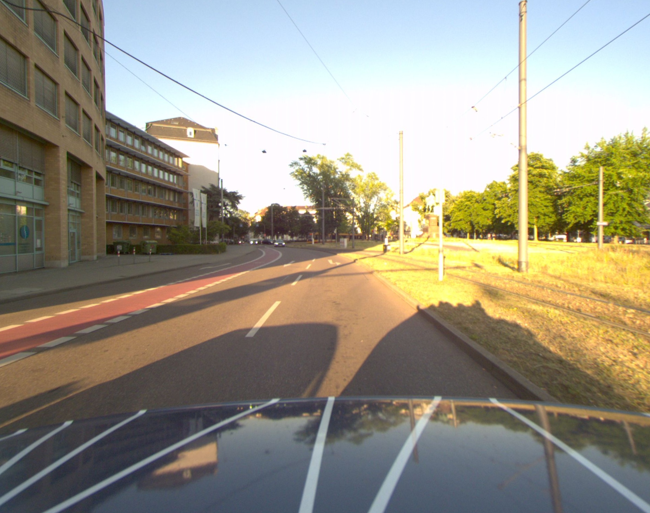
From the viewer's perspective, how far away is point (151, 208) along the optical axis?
154 feet

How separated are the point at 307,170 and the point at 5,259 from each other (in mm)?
54139

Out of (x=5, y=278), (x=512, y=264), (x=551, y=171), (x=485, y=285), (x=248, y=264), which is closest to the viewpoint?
(x=485, y=285)

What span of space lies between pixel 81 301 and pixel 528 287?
567 inches

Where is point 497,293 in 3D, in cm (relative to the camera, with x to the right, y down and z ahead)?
(508, 108, 918)

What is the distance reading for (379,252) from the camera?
33.3 metres

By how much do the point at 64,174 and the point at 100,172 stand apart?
27.1 ft

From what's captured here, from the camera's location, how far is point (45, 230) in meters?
17.6

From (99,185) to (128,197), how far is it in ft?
49.4

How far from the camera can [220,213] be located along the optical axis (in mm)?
53105

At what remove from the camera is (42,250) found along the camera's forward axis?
17.5 meters

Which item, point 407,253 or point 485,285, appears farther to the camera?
point 407,253

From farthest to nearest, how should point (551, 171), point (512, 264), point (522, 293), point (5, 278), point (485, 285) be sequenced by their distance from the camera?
point (551, 171) > point (512, 264) > point (5, 278) > point (485, 285) > point (522, 293)

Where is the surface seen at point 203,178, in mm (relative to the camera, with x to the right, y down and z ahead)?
(-23203, -15064, 60105)

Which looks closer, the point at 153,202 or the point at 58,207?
the point at 58,207

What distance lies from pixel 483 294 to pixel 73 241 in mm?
26106

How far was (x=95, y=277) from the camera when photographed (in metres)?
15.0

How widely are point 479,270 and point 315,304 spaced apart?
10.2 m

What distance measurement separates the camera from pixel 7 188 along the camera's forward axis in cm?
1477

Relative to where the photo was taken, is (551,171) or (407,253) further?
(551,171)

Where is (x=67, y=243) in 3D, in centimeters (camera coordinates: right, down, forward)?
(-1491, -81, 1857)

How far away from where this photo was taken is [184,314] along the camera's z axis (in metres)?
7.65

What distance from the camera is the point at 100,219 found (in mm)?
27621
